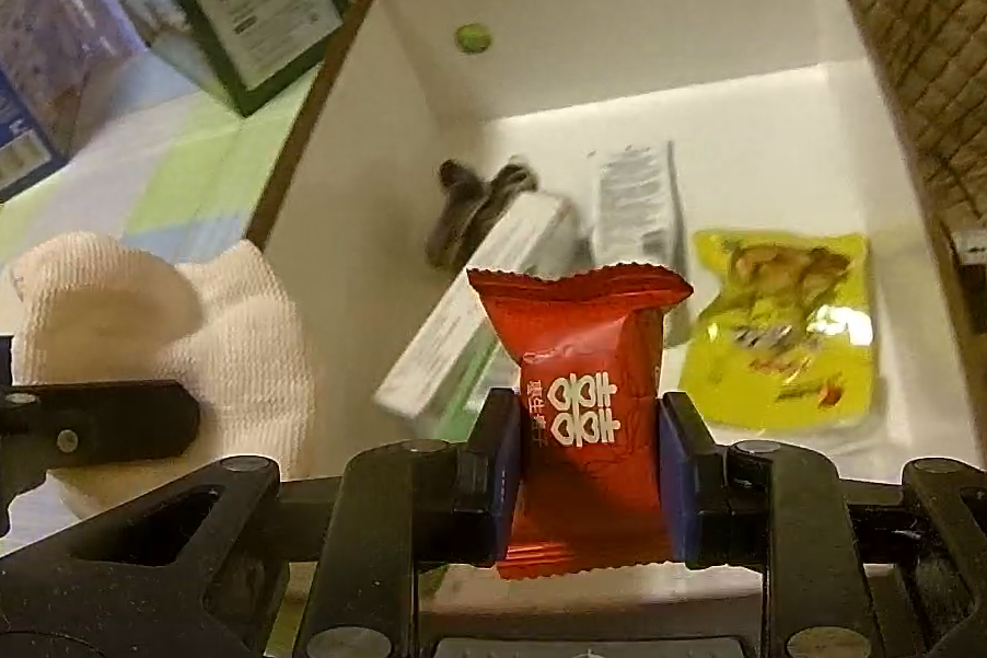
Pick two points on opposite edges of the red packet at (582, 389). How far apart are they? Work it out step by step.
Actual size ≈ 5.2 cm
Opposite edges: (579, 275), (588, 568)
Size in the image = sqrt((588 - 579)^2 + (568 - 275)^2) = 293 px
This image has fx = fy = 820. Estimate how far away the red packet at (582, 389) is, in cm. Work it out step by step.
Distance = focal length * actual size / size in the image = 820 * 5.2 / 293 = 14.6 cm
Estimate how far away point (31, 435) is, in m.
0.131
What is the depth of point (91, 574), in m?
0.059
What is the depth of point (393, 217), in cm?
42.5
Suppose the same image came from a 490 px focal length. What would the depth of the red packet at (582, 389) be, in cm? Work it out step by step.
Distance = focal length * actual size / size in the image = 490 * 5.2 / 293 = 8.7 cm
